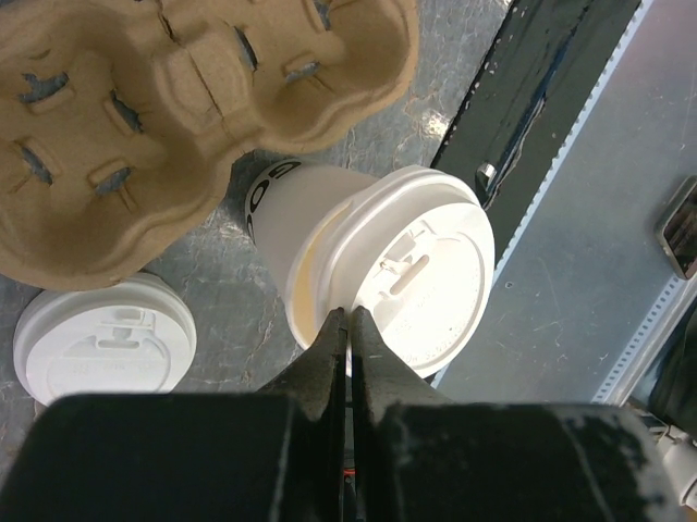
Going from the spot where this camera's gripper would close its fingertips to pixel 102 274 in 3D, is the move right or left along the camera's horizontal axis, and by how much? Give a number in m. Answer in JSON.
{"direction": "left", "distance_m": 0.107}

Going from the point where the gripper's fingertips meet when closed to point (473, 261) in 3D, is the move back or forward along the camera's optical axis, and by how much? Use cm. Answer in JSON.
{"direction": "forward", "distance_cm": 2.3}

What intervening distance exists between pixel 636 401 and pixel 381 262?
86.5cm

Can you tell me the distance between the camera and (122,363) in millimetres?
233

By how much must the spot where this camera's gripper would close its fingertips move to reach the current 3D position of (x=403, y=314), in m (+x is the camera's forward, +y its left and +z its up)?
(0.014, -0.020, -0.001)

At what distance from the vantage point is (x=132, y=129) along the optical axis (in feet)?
0.671

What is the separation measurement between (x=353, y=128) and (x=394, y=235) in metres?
0.149

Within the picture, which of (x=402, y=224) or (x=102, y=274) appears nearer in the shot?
(x=402, y=224)

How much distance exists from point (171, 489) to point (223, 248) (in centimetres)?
23.7

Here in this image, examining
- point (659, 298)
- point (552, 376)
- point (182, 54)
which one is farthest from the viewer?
point (659, 298)

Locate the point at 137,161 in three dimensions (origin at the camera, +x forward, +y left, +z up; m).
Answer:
(0.212, 0.109, 0.051)

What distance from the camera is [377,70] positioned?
0.721 feet

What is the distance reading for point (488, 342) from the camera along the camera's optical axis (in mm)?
425

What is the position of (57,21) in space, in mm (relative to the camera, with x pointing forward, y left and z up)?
(150, 105, 85)

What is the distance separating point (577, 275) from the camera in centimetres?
45.7

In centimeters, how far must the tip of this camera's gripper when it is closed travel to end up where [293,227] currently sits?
5.0

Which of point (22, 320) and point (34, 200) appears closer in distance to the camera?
point (34, 200)

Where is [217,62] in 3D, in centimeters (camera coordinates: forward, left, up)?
(17.6, 5.7, 8.3)

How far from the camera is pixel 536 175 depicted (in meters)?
0.359

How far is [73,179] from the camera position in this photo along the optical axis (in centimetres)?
20.0

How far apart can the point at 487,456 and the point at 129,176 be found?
0.733ft

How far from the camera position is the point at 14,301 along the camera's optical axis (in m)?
0.213

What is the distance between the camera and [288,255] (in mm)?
175

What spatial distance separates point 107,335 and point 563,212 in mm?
381

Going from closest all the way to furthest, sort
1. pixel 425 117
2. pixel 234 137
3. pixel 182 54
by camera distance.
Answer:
1. pixel 182 54
2. pixel 234 137
3. pixel 425 117

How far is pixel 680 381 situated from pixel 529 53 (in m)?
0.772

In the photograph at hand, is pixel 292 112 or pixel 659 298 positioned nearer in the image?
pixel 292 112
